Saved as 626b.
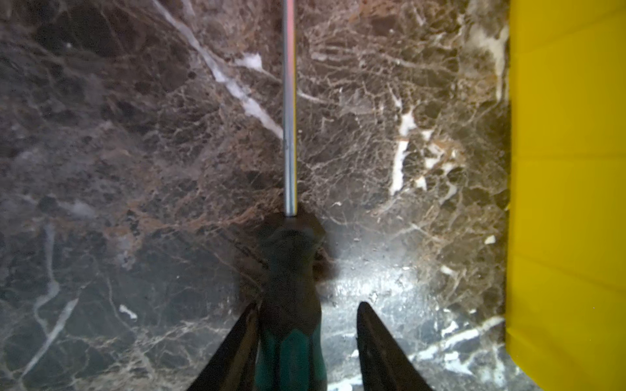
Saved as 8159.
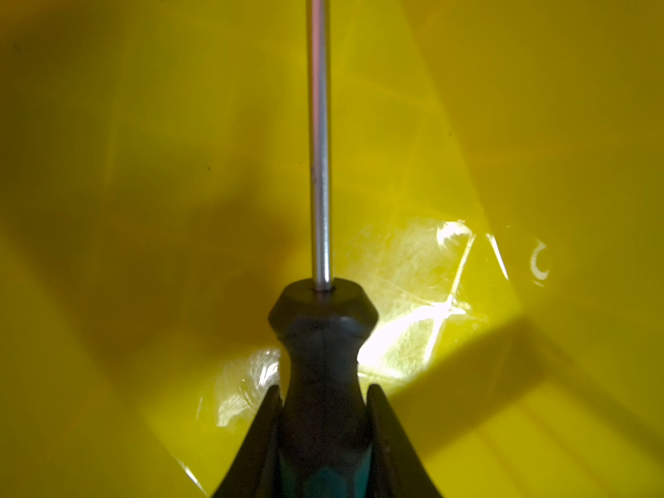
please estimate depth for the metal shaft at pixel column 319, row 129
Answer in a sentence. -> Along the camera's viewing axis, the metal shaft at pixel column 319, row 129 is 7 cm out.
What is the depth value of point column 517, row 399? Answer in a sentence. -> The distance between the lens and point column 517, row 399 is 12 cm.
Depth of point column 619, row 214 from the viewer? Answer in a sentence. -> The distance between the lens and point column 619, row 214 is 7 cm.
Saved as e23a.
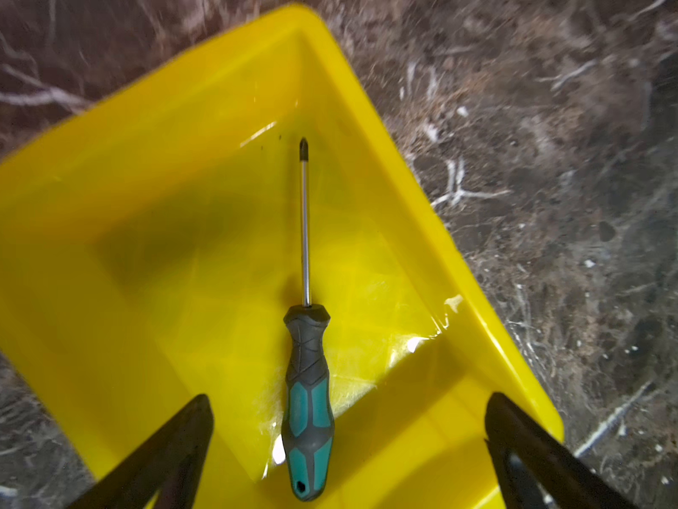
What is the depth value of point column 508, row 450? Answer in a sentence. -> From the viewpoint of this photo, point column 508, row 450 is 8 cm away.
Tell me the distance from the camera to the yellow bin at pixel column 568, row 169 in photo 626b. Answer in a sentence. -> The estimated depth of the yellow bin at pixel column 568, row 169 in photo 626b from the camera is 9 cm.
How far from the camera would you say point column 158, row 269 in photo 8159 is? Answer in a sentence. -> Point column 158, row 269 in photo 8159 appears at a camera distance of 10 cm.
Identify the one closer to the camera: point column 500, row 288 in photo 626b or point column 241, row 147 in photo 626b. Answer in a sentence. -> Checking point column 500, row 288 in photo 626b against point column 241, row 147 in photo 626b, the one with less depth is point column 241, row 147 in photo 626b.
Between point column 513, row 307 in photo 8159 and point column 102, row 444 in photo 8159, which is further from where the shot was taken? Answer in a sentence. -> For point column 102, row 444 in photo 8159 versus point column 513, row 307 in photo 8159, the deeper object is point column 513, row 307 in photo 8159.
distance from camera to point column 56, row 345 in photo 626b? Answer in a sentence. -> The z-distance from the camera to point column 56, row 345 in photo 626b is 10 cm.
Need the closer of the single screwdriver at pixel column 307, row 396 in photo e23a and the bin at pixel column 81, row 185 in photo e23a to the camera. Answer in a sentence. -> Of the single screwdriver at pixel column 307, row 396 in photo e23a and the bin at pixel column 81, row 185 in photo e23a, the shallower in depth is the bin.
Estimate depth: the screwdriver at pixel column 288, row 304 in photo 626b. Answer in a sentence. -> The screwdriver at pixel column 288, row 304 in photo 626b is at a depth of 9 cm.
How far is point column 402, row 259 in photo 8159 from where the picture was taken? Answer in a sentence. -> In camera coordinates, point column 402, row 259 in photo 8159 has a depth of 11 cm.
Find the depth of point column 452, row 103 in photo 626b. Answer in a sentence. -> Along the camera's viewing axis, point column 452, row 103 in photo 626b is 11 cm out.
